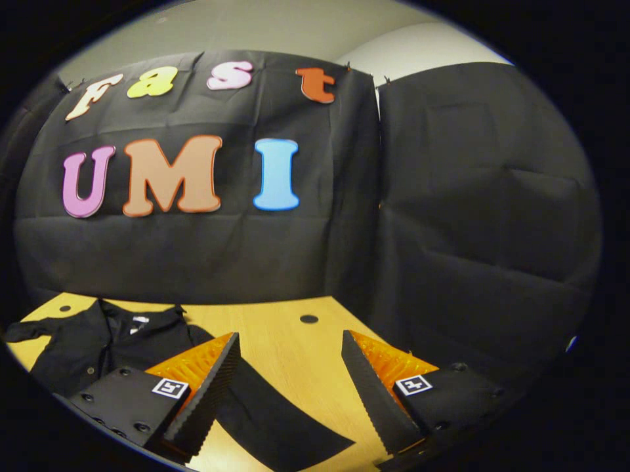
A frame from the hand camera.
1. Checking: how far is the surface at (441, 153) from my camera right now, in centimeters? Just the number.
74.0
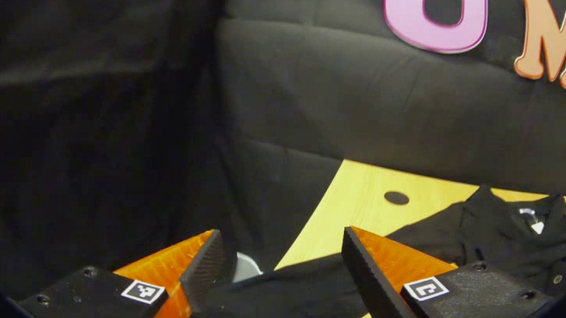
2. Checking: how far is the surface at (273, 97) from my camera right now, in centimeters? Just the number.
61.2
